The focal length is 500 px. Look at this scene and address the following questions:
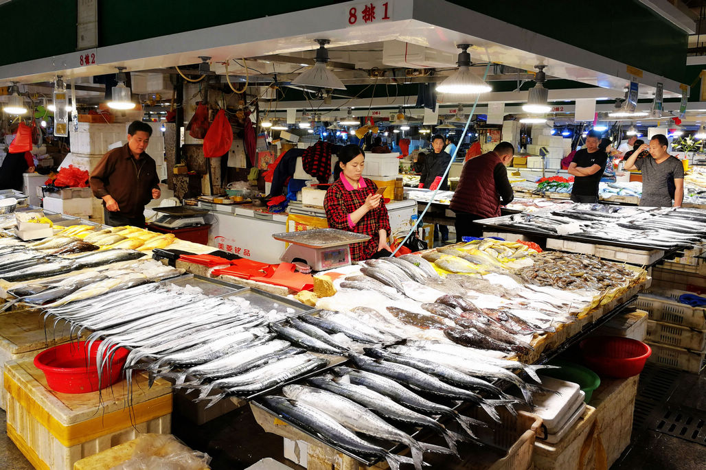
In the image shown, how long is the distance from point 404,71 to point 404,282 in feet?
15.7

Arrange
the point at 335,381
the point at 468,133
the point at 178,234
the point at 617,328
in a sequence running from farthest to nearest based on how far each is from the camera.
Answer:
the point at 468,133 > the point at 178,234 > the point at 617,328 > the point at 335,381

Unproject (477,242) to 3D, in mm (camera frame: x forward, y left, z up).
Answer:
(5129, -1268, -77)

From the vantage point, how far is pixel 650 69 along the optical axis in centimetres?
498

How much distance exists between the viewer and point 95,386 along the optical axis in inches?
115

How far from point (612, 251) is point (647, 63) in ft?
6.20

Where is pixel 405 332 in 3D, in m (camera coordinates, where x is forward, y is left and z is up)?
(2.73, -0.28, -0.53)

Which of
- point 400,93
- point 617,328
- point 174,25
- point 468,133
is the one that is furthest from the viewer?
point 468,133

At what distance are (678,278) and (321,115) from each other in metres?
11.1

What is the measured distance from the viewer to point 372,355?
2.30 m

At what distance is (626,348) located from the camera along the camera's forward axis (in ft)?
13.3

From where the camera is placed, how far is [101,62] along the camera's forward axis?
158 inches

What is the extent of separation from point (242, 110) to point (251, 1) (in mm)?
7166

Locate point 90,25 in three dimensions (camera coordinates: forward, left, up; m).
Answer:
(4.15, 2.16, 1.73)

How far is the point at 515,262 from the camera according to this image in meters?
4.51

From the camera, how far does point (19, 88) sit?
5977 millimetres

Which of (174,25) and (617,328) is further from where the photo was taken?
(617,328)

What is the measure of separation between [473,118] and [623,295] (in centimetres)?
1444

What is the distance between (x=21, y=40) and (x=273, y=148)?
8.03m

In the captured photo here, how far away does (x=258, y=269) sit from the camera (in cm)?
389

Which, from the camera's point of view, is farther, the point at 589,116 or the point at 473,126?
the point at 473,126

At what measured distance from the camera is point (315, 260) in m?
4.08

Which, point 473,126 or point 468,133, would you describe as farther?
point 468,133
